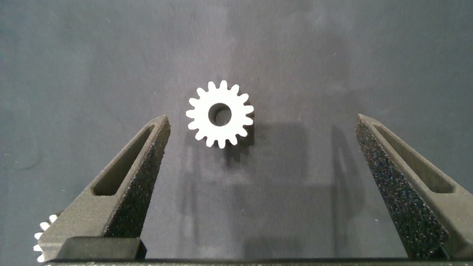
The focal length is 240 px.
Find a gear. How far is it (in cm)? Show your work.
Location: (220, 99)
Edge pixels: (218, 144), (221, 81)
Size in pixels = sqrt((221 - 218)**2 + (144 - 81)**2) = 63 px
Actual size ~ 3.8 cm
Distance from the camera = focal length * actual size / size in pixels = 240 * 3.8 / 63 = 14.5 cm
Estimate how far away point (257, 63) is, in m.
0.175
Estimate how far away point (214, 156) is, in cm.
17.7
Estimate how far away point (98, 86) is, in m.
0.183
